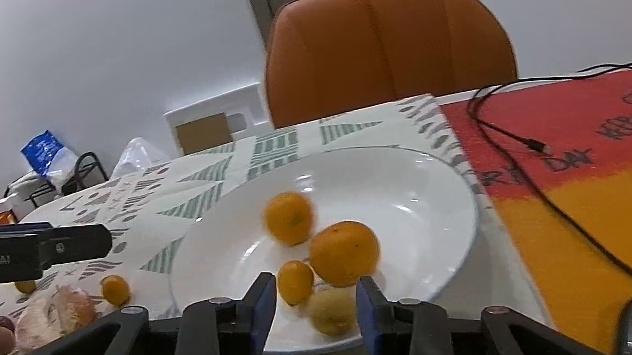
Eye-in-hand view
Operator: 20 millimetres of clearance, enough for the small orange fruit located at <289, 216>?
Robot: No
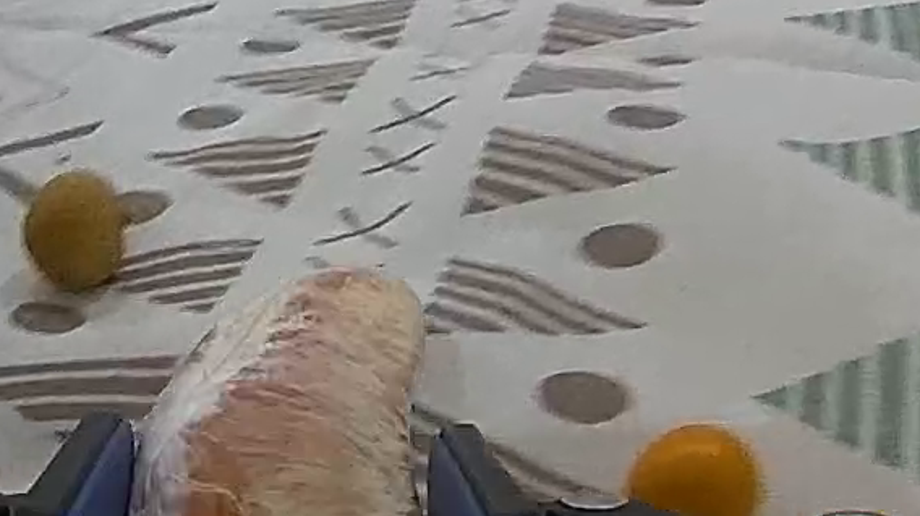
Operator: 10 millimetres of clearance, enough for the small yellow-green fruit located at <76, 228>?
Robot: No
